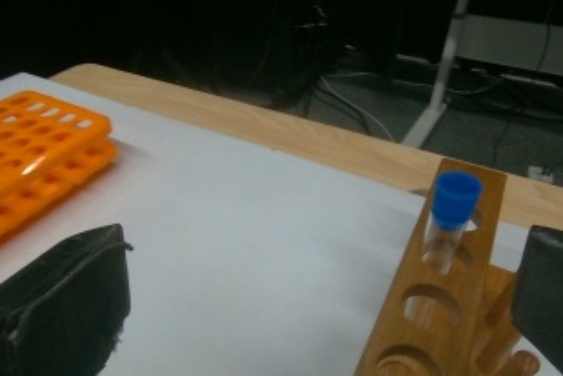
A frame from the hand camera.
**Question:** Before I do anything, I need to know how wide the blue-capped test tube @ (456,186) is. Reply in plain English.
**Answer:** The estimated width of the blue-capped test tube @ (456,186) is 1.5 centimetres.

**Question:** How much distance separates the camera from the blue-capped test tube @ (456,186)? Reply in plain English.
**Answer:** Seen from the camera, the blue-capped test tube @ (456,186) lies at a depth of 14.5 centimetres.

